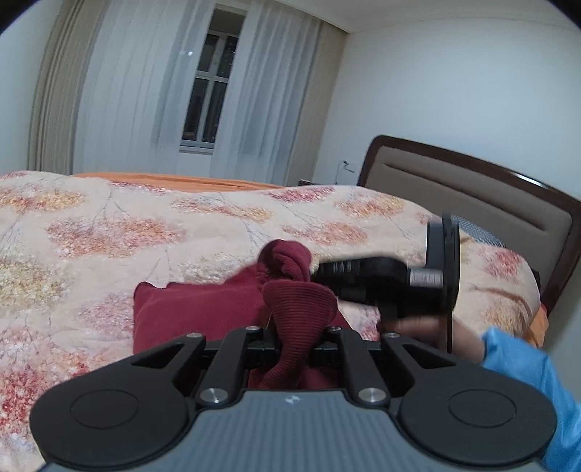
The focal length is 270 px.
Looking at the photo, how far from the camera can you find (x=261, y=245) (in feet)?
1.861

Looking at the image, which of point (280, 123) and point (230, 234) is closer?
point (230, 234)

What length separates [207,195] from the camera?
0.780 meters

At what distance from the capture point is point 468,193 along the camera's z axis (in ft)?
4.343

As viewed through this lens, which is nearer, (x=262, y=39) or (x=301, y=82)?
(x=262, y=39)

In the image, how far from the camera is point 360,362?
75 mm

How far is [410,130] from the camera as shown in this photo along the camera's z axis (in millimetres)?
1828

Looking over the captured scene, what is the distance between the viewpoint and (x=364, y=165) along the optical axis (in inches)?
83.43

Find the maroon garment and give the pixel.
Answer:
(203, 312)

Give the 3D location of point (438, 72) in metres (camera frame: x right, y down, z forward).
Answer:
(1.130, -1.397, 1.517)

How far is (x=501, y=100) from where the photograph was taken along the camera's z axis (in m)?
1.139

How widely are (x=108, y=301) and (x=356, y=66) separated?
3011 mm

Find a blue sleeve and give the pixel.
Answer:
(527, 367)

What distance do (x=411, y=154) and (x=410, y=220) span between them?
1087 mm

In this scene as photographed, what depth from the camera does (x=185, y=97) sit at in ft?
6.951

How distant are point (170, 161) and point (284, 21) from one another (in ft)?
6.415

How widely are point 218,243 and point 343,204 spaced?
1.774ft

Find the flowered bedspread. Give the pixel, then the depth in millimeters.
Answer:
(109, 232), 450 millimeters

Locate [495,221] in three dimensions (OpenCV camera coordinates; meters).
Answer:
(1.102, -0.167, 1.163)

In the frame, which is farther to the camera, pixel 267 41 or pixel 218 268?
pixel 267 41
